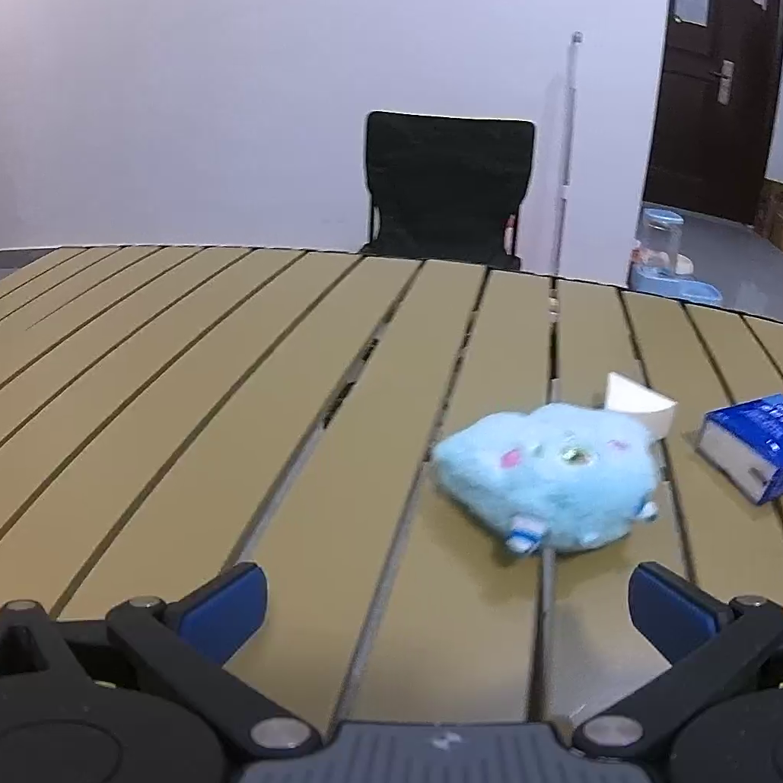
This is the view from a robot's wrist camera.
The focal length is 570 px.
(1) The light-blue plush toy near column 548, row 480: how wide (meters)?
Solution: approx. 0.083 m
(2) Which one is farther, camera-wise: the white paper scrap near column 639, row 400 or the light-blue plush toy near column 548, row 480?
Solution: the white paper scrap
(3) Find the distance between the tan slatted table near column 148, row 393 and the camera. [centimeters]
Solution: approx. 30.2 cm
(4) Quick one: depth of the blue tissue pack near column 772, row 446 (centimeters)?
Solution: approx. 24.9 cm
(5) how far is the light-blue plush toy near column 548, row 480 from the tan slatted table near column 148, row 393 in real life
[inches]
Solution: approx. 9.4 in
